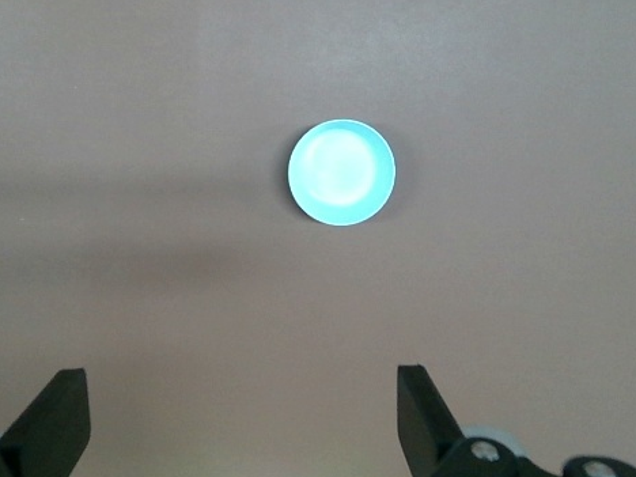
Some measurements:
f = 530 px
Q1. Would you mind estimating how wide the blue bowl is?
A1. 12cm

